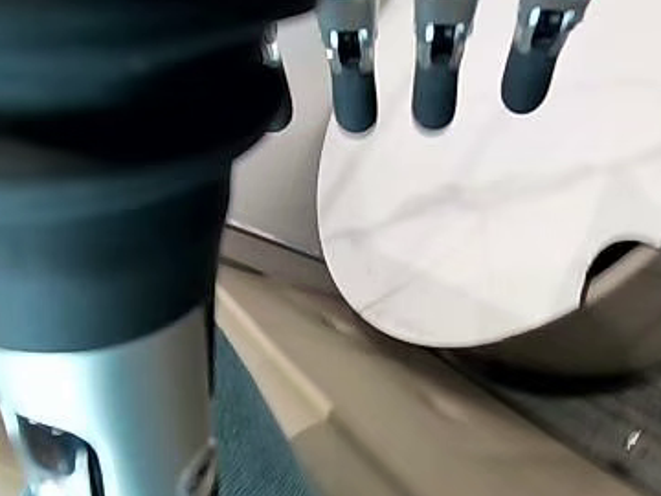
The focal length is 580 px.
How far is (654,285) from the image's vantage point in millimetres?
462

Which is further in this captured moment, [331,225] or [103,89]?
[331,225]

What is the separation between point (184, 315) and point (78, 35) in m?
0.03

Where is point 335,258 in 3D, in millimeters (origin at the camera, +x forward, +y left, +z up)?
(685, -6, -12)

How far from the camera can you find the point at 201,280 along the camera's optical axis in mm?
64

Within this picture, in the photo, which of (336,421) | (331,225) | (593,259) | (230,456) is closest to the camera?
(230,456)

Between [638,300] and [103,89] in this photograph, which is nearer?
[103,89]

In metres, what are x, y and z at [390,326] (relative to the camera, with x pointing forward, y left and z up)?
(0.584, -0.060, -0.079)

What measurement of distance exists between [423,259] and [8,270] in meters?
0.54

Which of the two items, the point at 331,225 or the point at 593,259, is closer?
the point at 593,259

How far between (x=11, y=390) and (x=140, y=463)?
0.055 feet

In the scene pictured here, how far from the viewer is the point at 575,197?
472 mm

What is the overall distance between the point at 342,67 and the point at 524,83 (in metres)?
0.05

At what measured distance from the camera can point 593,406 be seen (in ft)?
2.18

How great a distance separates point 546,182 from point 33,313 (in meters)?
0.49

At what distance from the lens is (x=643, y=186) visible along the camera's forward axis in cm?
43.5

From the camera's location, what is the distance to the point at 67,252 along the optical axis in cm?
5.2

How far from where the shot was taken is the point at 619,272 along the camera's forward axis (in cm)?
44.0

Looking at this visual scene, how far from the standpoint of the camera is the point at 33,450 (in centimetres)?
6.5

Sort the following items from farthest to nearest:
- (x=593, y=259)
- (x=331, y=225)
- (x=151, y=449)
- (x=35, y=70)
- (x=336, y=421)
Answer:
(x=331, y=225) > (x=593, y=259) > (x=336, y=421) > (x=151, y=449) > (x=35, y=70)

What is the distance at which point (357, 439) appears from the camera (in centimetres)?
33.3

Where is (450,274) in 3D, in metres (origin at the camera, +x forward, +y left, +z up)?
(0.544, -0.113, -0.025)
